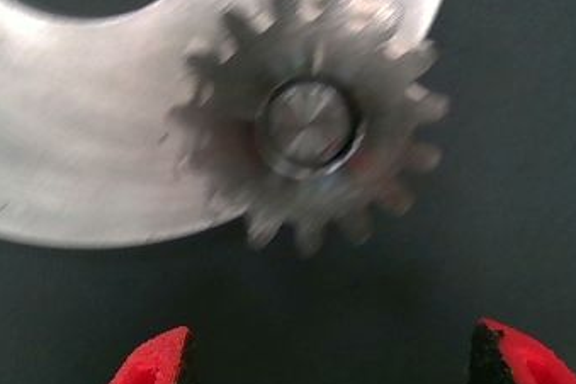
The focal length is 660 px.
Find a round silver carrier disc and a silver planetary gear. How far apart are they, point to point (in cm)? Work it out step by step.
Round silver carrier disc: at (14, 121), depth ≈ 12.6 cm
Silver planetary gear: at (304, 112), depth ≈ 9.9 cm
Offset across the image ≈ 5.5 cm
Depth offset = 12.6 − 9.9 = 2.7 cm
Total distance = √(offset across the image² + depth offset²) = √(5.5² + 2.7²) = 6.1 cm
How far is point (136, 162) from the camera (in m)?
0.130
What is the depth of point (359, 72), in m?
0.096
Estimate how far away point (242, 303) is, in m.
0.143
